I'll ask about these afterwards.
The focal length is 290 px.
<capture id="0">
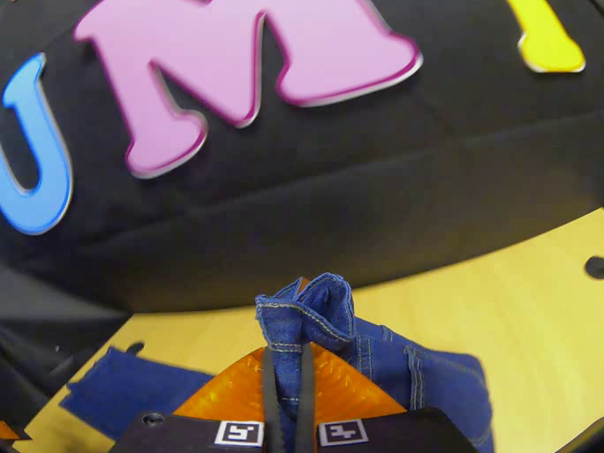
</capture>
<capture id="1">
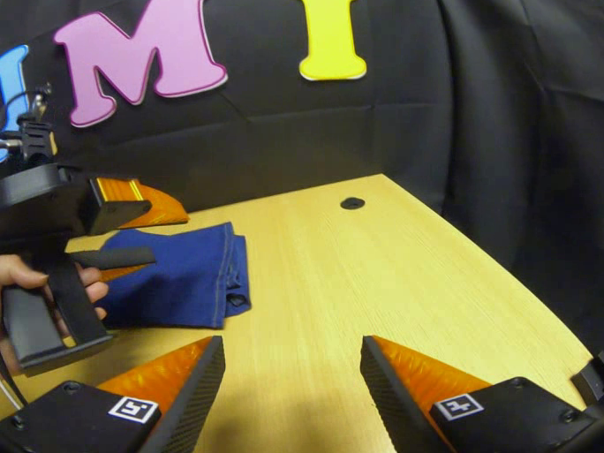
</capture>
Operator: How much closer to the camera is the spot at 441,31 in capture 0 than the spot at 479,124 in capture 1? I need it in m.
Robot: 0.404 metres
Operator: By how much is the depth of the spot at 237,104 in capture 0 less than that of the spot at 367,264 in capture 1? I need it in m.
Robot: 0.159 metres
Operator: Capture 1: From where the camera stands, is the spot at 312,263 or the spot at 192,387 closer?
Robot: the spot at 192,387
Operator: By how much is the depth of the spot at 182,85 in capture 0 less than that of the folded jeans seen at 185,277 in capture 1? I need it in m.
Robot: 0.140 metres
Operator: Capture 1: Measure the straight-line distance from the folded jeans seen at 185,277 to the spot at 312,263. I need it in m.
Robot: 0.197 metres
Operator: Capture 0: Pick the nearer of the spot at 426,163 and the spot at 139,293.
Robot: the spot at 426,163
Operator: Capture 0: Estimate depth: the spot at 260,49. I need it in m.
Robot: 0.226 metres
